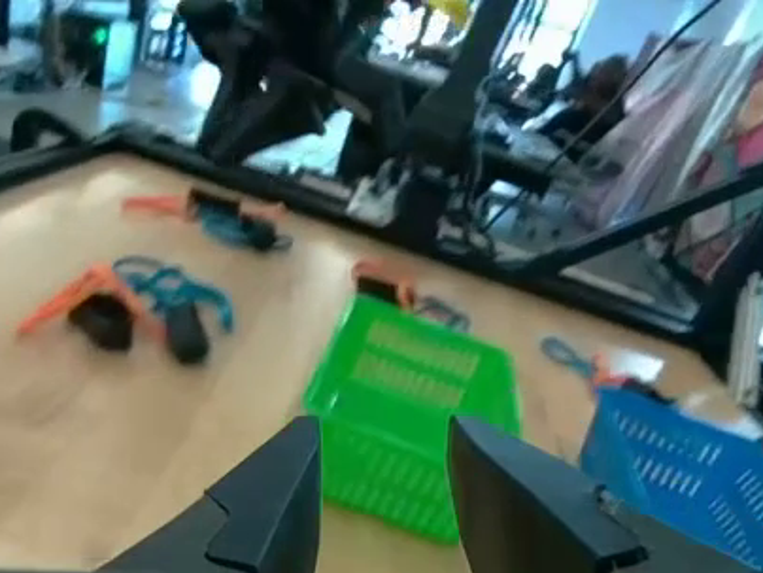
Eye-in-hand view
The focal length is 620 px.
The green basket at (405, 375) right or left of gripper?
right

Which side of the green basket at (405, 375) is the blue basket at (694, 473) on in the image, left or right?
right

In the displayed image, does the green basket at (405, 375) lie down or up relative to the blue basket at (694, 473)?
up

